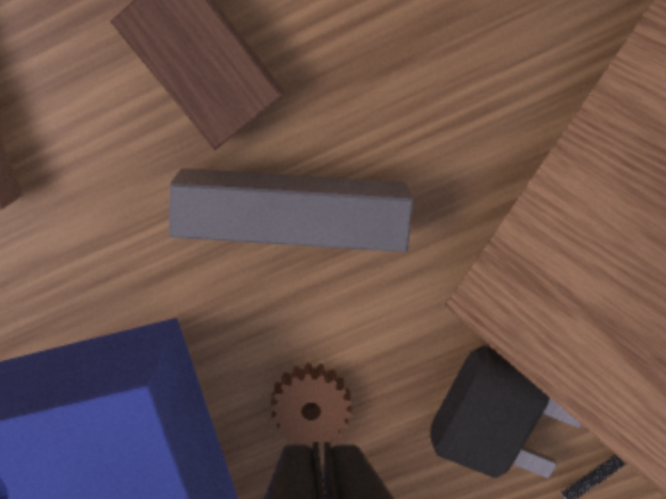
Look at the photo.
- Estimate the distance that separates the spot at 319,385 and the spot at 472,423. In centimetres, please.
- 5.3 cm
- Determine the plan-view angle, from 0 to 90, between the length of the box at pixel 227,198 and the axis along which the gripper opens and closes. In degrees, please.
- 2 degrees
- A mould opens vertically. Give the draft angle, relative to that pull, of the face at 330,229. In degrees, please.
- 90 degrees
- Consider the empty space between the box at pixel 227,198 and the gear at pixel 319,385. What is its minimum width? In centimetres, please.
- 5.0 cm
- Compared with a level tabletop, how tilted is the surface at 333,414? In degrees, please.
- 0 degrees
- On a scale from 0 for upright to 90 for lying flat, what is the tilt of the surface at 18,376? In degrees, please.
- 0 degrees
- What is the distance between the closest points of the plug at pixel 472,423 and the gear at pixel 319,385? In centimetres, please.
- 3.0 cm
